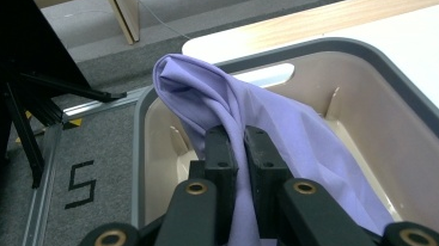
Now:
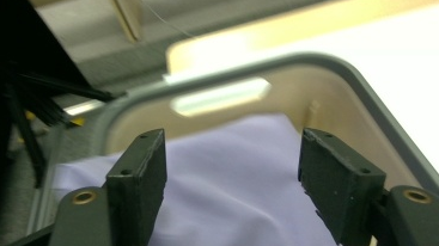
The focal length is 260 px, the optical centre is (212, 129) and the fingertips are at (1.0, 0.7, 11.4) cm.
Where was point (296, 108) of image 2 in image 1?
[317, 93]
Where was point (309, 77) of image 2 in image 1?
[331, 61]
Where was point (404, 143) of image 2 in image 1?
out of view
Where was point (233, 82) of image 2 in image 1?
[264, 66]
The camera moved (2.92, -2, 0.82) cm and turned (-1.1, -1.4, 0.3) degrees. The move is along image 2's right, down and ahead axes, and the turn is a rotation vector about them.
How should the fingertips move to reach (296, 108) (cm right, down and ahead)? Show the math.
Match in image 1: (317, 93)
Lens distortion: small
Corrected for the turn = (317, 93) rotated by (1.1, 1.4, -0.3) degrees = (325, 87)
Parallax in x = 325 − 296 = 29 px
Pixels from centre = 325 − 212 = 113 px
Depth = (focal length × move right − pixels from centre × move ahead) ÷ parallax = (260 × 2.92 − 113 × 0.82) ÷ 29 = (759.2 − 92.66) ÷ 29 = 666.54 ÷ 29 = 23.0 cm
Right of the camera = (x − centre x) × depth ÷ focal length = (296 − 212) × 23.0 ÷ 260 = 7.4 cm
Down from the camera = (y − centre y) × depth ÷ focal length = (108 − 129) × 23.0 ÷ 260 = -1.9 cm
From the fingertips = (right, down, depth) − fingertips = (7.4, -1.9, 23.0) − (1.0, 0.7, 11.4) = (6.4, -2.6, 11.6) cm
Between the fingers? no
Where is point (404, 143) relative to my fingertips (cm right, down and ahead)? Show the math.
Match in image 1: out of view, so can't triangulate
Depth by eye ≈ 14.1 cm
Right of the camera ≈ 10.6 cm
Down from the camera ≈ 0.8 cm
From the fingertips = (right, down, depth) − fingertips = (10.6, 0.8, 14.1) − (1.0, 0.7, 11.4) = (9.6, 0.1, 2.7) cm
Between the fingers? no
